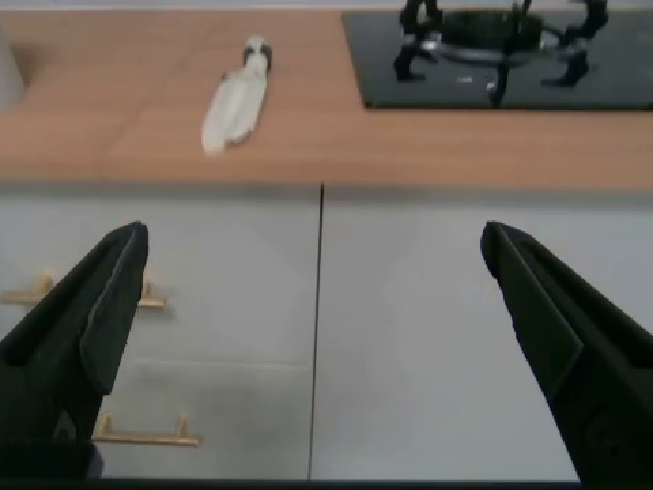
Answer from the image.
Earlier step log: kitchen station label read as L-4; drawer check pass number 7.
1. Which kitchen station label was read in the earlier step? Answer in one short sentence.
The kitchen station label was L-4.
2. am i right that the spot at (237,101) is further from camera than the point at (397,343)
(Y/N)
N
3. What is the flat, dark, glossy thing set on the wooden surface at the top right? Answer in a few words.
A stove cooktop
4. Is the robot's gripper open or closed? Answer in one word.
Open
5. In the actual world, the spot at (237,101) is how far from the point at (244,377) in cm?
28.0 cm
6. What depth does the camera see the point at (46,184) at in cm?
29.5 cm
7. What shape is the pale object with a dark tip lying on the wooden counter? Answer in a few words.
Long and narrow
